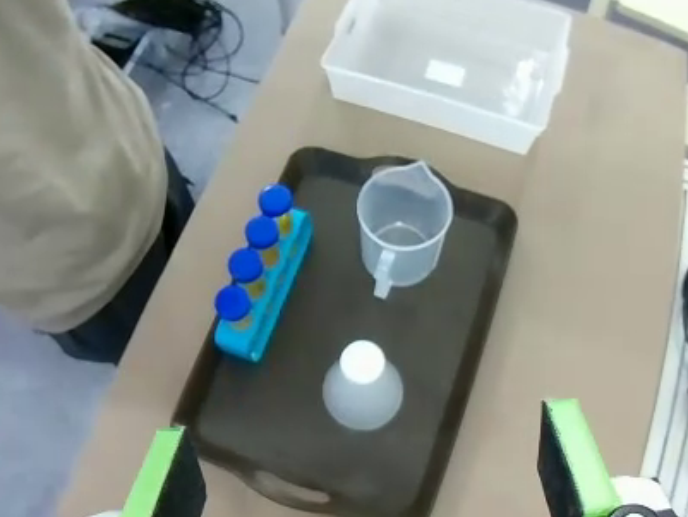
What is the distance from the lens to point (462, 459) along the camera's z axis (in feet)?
2.072

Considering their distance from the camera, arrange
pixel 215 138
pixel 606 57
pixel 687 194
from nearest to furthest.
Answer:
pixel 606 57
pixel 687 194
pixel 215 138

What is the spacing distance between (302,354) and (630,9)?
3.334 feet

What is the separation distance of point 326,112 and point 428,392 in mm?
388

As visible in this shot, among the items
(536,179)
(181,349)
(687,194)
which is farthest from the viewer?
(687,194)

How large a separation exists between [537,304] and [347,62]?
402mm

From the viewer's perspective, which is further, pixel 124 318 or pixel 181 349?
pixel 124 318

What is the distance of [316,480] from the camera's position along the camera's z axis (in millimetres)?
625

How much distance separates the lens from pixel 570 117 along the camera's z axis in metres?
0.795

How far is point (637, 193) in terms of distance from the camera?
747 mm

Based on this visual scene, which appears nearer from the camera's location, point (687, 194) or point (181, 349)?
point (181, 349)

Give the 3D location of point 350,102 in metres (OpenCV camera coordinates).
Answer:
(0.010, -0.209, 0.818)

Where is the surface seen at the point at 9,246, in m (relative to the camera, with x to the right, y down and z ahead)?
(-0.365, -0.013, 0.616)

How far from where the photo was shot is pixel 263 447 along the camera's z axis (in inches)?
25.23

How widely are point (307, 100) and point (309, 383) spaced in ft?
1.253

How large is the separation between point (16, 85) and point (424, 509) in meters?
0.573

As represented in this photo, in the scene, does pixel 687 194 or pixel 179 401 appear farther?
pixel 687 194

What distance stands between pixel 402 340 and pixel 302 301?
0.396 feet

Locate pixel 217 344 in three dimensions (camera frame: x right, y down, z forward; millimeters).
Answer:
(-131, 89, 636)

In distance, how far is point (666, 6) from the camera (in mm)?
1142

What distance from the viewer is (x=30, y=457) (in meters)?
1.519

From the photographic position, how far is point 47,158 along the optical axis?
58.2 cm

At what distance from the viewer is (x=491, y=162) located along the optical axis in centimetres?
77.4
